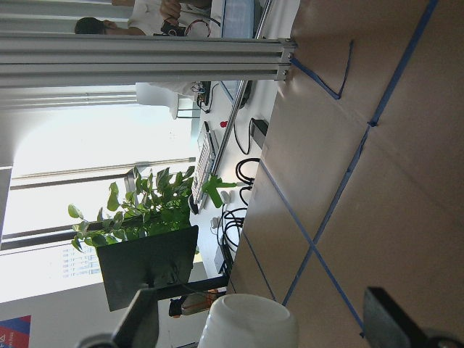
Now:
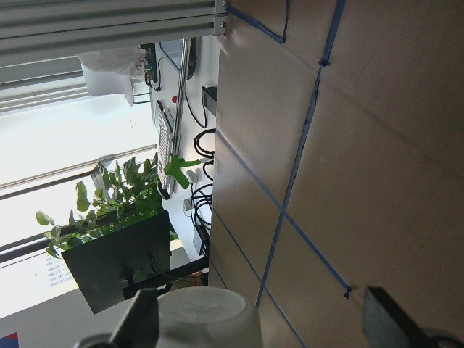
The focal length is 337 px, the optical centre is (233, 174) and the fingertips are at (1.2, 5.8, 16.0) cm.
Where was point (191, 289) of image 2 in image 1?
[245, 296]
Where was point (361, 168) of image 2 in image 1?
[393, 220]
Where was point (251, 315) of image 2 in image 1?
[293, 322]
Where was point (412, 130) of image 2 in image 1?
[445, 196]
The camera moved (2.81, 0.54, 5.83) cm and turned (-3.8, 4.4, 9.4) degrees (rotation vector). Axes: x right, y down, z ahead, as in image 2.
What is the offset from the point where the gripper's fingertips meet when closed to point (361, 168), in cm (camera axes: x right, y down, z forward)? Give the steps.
Same point in image 1: (393, 220)
Lens distortion: small
With the camera's turn undone = (393, 220) rotated by (3.8, -4.4, -9.4) degrees = (365, 173)
Shift in y = 173 − 168 = 5 px, too small to triangulate
Estimated depth ≈ 37.4 cm
Right of the camera = (x − centre x) × depth ÷ focal length = (361 − 233) × 37.4 ÷ 337 = 14.2 cm
Down from the camera = (y − centre y) × depth ÷ focal length = (168 − 174) × 37.4 ÷ 337 = -0.7 cm
Offset = (right, down, depth) − fingertips = (14.2, -0.7, 37.4) − (1.2, 5.8, 16.0) = (13.0, -6.5, 21.4) cm
Is that point where the fingertips would close? no
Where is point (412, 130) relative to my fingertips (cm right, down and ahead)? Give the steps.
Same point in image 1: (445, 196)
Lens distortion: small
With the camera's turn undone = (445, 196) rotated by (3.8, -4.4, -9.4) degrees = (410, 142)
Shift in y = 142 − 130 = 12 px
Pixels from centre = 142 − 174 = -32 px
Depth = (focal length × move down − pixels from centre × move ahead) ÷ shift = (337 × 0.54 − (-32) × 5.83) ÷ 12 = (181.98 − (-186.56)) ÷ 12 = 368.54 ÷ 12 = 30.7 cm
Right of the camera = (x − centre x) × depth ÷ focal length = (412 − 233) × 30.7 ÷ 337 = 16.3 cm
Down from the camera = (y − centre y) × depth ÷ focal length = (130 − 174) × 30.7 ÷ 337 = -4.0 cm
Offset = (right, down, depth) − fingertips = (16.3, -4.0, 30.7) − (1.2, 5.8, 16.0) = (15.1, -9.8, 14.7) cm
Is that point where the fingertips would close? no
